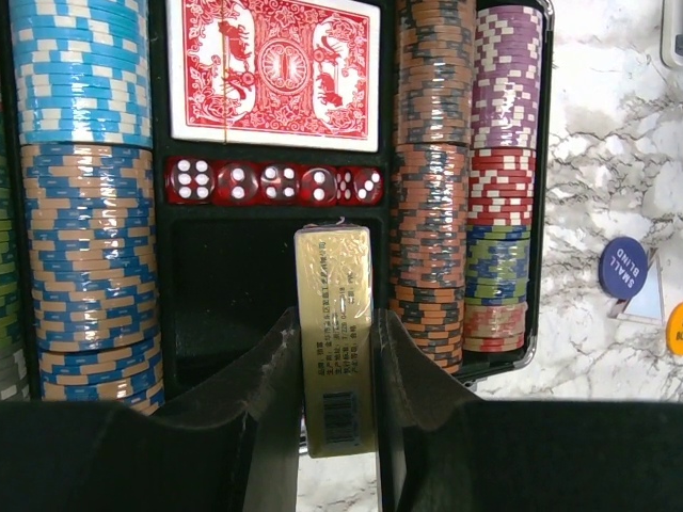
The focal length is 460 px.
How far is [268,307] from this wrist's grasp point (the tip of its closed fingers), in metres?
0.081

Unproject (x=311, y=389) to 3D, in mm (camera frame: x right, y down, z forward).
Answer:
(-8, 37, 128)

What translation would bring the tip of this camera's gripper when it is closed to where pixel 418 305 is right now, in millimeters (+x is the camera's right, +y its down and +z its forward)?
(36, 3, 68)

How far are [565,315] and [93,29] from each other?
319mm

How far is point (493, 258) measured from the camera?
0.763 ft

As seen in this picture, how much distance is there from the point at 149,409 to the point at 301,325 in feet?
0.271

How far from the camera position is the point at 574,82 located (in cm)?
30.4

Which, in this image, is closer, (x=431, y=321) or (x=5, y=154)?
(x=5, y=154)

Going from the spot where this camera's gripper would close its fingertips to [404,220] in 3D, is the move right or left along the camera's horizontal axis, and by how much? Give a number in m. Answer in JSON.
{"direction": "right", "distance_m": 0.029}

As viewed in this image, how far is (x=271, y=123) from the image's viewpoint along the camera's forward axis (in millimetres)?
194

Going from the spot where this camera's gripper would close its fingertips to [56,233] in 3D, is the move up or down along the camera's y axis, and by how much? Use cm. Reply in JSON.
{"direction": "up", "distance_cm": 2.8}

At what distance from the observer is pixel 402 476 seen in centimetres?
6.1

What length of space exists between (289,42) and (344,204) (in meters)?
0.072

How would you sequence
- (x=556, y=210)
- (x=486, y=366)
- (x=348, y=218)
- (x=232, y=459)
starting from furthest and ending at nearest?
(x=556, y=210) > (x=486, y=366) > (x=348, y=218) > (x=232, y=459)

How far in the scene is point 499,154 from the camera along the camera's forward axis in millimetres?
227

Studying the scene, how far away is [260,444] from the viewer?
7.6 centimetres

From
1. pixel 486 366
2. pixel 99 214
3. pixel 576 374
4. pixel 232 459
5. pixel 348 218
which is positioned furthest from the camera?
pixel 576 374

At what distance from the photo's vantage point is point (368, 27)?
208 millimetres

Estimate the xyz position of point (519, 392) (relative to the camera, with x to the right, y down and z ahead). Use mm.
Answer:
(124, 95, 315)

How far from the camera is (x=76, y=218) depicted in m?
0.150

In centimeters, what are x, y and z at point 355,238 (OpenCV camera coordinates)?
(0.4, -0.5, 12.5)

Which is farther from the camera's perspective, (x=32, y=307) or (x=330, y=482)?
(x=330, y=482)

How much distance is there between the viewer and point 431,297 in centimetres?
21.5

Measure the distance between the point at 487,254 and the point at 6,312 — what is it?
200mm

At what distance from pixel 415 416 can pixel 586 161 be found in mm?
314

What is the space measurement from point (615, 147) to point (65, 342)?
14.05 inches

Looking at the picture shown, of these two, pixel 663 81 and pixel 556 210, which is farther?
pixel 663 81
